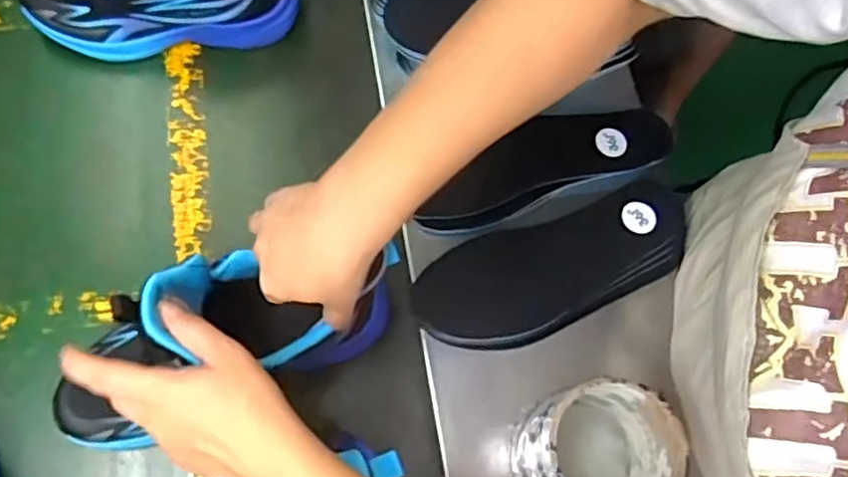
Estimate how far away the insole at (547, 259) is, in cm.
52.6
